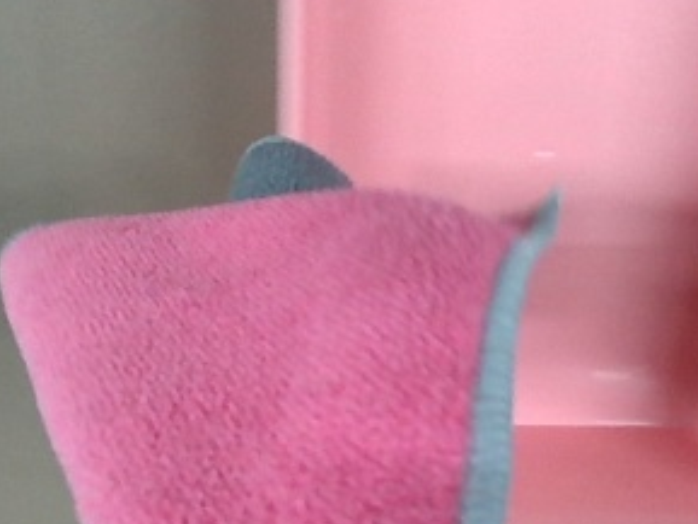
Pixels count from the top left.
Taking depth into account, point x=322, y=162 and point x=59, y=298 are 0.08 meters apart.
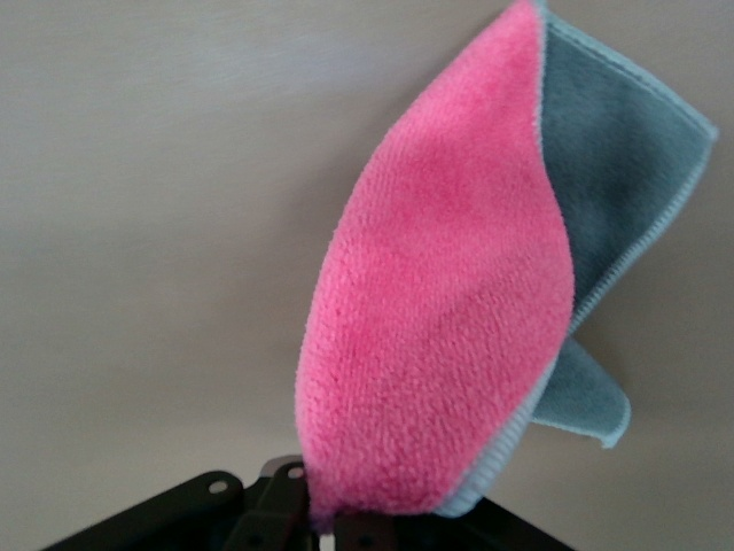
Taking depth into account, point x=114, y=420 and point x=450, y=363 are 0.22 meters apart.
